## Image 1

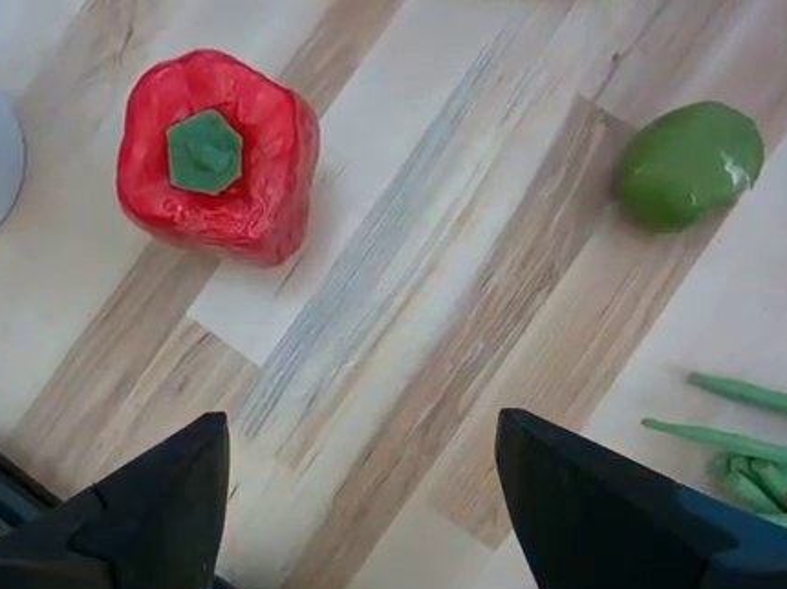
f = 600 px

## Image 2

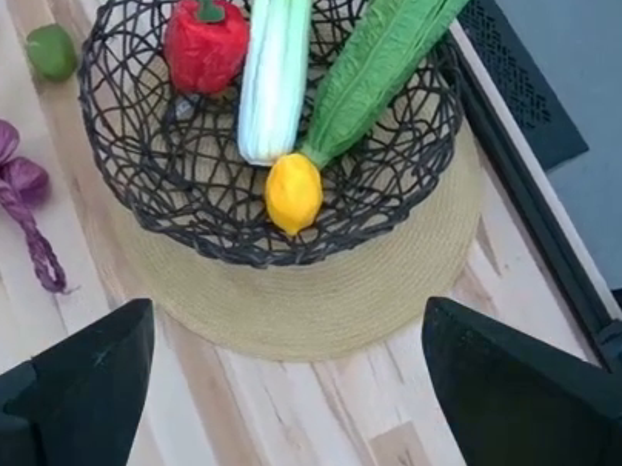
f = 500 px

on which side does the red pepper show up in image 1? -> left
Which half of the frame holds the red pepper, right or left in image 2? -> left
